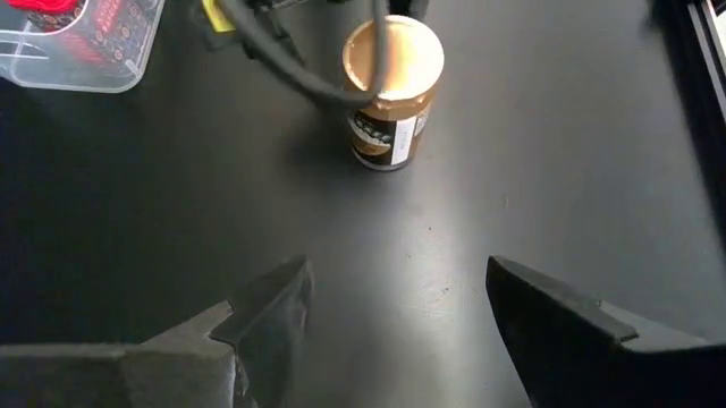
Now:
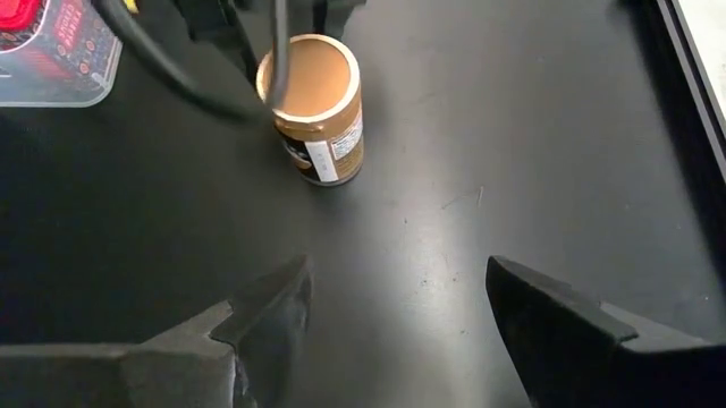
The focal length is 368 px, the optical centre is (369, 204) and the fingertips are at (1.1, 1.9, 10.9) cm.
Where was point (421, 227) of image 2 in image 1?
[445, 234]
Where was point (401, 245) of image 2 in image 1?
[423, 252]
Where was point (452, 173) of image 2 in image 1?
[477, 181]
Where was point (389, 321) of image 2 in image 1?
[401, 325]
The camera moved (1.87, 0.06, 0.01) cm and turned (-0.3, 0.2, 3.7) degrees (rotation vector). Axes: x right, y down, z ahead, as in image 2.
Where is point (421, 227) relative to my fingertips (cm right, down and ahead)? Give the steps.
Same point in image 1: (445, 234)
Lens distortion: small
Corrected for the turn = (445, 234) rotated by (0.3, -0.2, -3.7) degrees = (445, 227)
Parallax in x = 445 - 421 = 24 px
Pixels from centre = 445 - 369 = 76 px
Depth = (focal length * move right - pixels from centre * move ahead) / parallax = (368 * 1.87 - 76 * 0.01) / 24 = (688.16 - 0.76) / 24 = 687.4 / 24 = 28.6 cm
Right of the camera = (x - centre x) * depth / focal length = (421 - 369) * 28.6 / 368 = 4.0 cm
Down from the camera = (y - centre y) * depth / focal length = (227 - 204) * 28.6 / 368 = 1.8 cm
From the fingertips = (right, down, depth) - fingertips = (4.0, 1.8, 28.6) - (1.1, 1.9, 10.9) = (2.9, -0.1, 17.7) cm
Between the fingers? no
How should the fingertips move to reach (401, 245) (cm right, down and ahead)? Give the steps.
Same point in image 1: (423, 252)
Lens distortion: small
Corrected for the turn = (423, 252) rotated by (0.3, -0.2, -3.7) degrees = (425, 246)
Parallax in x = 425 - 401 = 24 px
Pixels from centre = 425 - 369 = 56 px
Depth = (focal length * move right - pixels from centre * move ahead) / parallax = (368 * 1.87 - 56 * 0.01) / 24 = (688.16 - 0.56) / 24 = 687.6 / 24 = 28.7 cm
Right of the camera = (x - centre x) * depth / focal length = (401 - 369) * 28.7 / 368 = 2.5 cm
Down from the camera = (y - centre y) * depth / focal length = (245 - 204) * 28.7 / 368 = 3.2 cm
From the fingertips = (right, down, depth) - fingertips = (2.5, 3.2, 28.7) - (1.1, 1.9, 10.9) = (1.4, 1.3, 17.8) cm
Between the fingers? no
